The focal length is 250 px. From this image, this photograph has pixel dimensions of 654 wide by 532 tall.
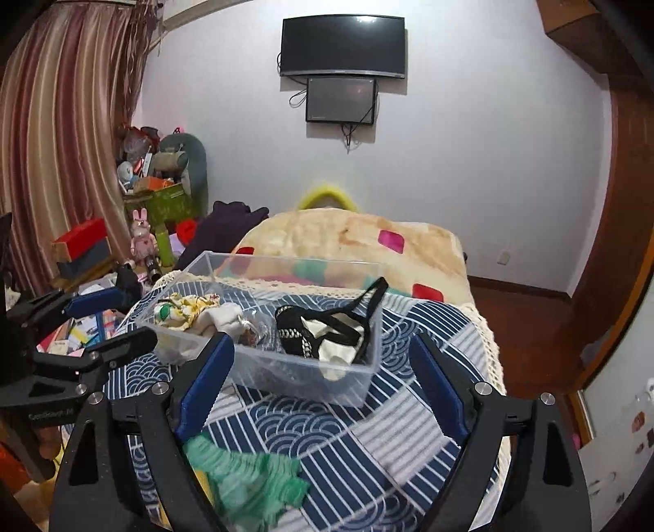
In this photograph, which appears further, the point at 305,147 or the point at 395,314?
the point at 305,147

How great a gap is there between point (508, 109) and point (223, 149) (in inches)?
75.33

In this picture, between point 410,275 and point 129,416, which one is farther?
point 410,275

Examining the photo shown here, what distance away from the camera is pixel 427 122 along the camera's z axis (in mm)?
1188

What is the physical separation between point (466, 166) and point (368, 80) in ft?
2.505

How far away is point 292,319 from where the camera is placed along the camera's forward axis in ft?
0.799

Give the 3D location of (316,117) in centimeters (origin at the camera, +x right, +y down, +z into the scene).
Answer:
(-1.8, -88.3, 126.0)

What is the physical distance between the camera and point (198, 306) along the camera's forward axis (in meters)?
0.249

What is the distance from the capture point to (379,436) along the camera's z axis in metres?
0.189

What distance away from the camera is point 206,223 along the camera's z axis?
829 millimetres

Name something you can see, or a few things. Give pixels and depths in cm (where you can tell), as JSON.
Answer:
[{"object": "wall screen", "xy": [342, 41]}, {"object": "green cloth", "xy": [249, 479], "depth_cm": 13.5}, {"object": "clear bin", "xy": [311, 381]}]

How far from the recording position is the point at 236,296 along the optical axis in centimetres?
37.9

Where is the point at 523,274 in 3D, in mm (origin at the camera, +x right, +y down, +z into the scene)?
(1558, 20, 1466)

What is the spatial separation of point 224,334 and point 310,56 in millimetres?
1597

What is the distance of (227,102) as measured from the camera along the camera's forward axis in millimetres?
1350

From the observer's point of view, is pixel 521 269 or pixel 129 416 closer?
pixel 129 416

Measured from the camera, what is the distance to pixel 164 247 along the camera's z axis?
95.8cm

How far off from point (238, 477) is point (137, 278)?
81.4 cm
